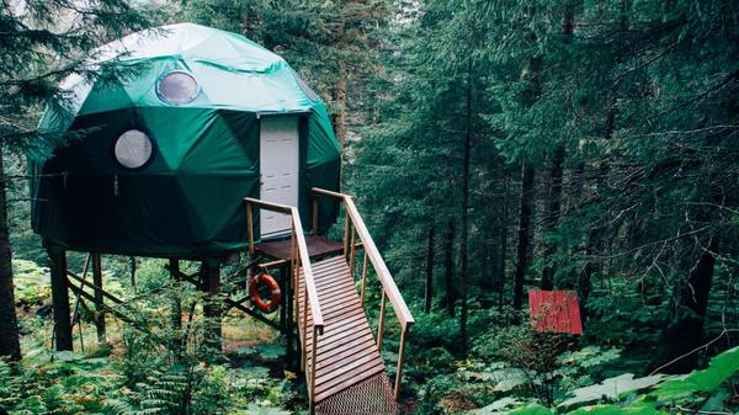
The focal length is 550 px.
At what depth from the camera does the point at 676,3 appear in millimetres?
5168

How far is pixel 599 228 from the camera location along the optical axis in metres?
5.34

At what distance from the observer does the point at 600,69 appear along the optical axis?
20.0 ft

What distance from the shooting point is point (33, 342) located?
10.3m

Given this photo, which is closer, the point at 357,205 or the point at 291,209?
the point at 291,209

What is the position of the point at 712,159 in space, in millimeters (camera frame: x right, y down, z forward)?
(2893, -405, 4625)

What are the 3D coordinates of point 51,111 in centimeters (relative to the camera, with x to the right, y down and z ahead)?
(-604, -182, 1040)

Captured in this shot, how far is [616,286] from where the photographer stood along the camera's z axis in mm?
9219

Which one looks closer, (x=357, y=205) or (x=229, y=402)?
(x=229, y=402)

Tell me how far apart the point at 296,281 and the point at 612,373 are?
15.3 feet

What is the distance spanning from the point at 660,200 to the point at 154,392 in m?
4.98

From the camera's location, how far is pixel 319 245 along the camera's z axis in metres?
10.3

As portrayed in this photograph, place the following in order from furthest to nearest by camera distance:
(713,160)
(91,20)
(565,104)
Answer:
(91,20), (565,104), (713,160)

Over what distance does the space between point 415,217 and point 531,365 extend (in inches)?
383

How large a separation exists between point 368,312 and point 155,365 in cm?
1157

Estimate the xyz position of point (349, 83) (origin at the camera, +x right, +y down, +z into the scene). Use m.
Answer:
(-0.87, -5.34, 23.53)

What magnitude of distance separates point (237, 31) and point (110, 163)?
23.0 feet

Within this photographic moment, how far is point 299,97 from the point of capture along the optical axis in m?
10.7

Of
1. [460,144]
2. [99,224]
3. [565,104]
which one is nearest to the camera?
[565,104]

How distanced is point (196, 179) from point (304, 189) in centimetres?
246

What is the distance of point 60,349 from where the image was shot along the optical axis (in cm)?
1074

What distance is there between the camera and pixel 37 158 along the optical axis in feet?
30.8

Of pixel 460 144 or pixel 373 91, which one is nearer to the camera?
pixel 460 144
